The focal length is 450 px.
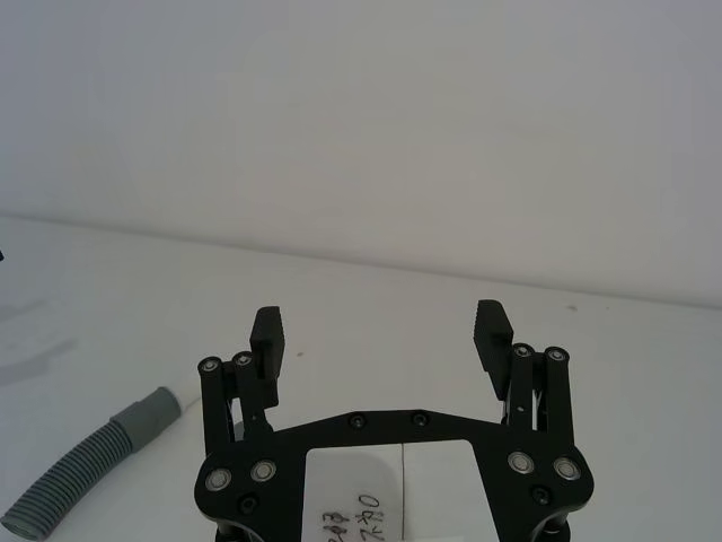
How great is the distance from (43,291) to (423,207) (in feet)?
1.210

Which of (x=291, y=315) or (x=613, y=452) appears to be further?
(x=291, y=315)

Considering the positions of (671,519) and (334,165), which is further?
(334,165)

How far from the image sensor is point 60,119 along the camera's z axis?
461 mm

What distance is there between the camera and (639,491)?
26.6cm

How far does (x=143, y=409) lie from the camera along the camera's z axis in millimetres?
284

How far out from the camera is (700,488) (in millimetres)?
271

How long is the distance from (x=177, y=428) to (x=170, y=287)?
0.571 feet

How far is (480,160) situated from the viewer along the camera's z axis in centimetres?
39.1

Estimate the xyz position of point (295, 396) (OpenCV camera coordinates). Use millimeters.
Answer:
(-48, 90, 315)

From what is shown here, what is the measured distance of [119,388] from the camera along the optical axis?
1.057ft

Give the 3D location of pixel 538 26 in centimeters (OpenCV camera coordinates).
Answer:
(13.0, -18.2, 32.6)

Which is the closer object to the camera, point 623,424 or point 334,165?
point 623,424

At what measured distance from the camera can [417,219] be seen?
0.439 metres

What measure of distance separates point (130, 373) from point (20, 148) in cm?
33.8

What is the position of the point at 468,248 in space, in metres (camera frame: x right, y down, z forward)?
(0.106, -0.022, 0.446)

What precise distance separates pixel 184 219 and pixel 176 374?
22.5cm

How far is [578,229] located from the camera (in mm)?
409

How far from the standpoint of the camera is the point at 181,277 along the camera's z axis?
1.449ft

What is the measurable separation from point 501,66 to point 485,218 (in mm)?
135

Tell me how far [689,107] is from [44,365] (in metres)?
0.537
